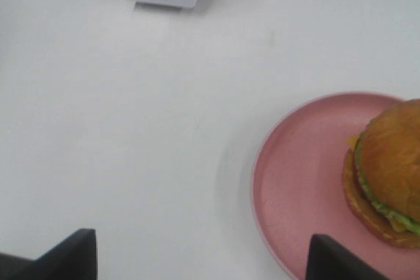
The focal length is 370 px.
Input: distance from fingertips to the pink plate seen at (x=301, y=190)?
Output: 24.2 cm
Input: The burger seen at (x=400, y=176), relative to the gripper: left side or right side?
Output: right
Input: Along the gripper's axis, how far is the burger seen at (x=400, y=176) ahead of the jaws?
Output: 13.1 cm
